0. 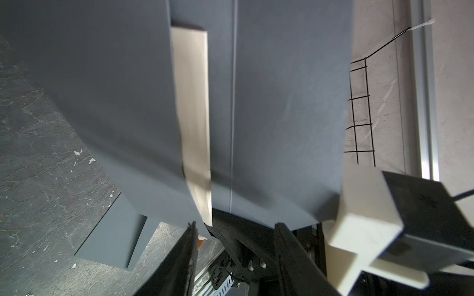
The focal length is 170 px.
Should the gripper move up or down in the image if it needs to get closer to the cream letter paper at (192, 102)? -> up
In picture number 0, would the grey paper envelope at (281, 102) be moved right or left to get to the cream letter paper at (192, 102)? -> left
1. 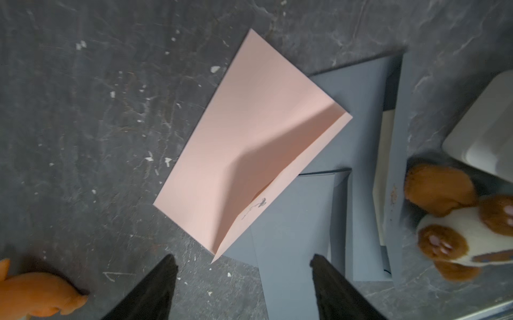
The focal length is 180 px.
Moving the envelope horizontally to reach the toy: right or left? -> right
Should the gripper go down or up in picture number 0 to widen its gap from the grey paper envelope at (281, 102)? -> down
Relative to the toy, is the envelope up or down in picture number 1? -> up
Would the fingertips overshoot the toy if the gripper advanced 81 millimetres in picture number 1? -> Yes.
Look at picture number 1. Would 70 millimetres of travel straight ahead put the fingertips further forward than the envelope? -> No.
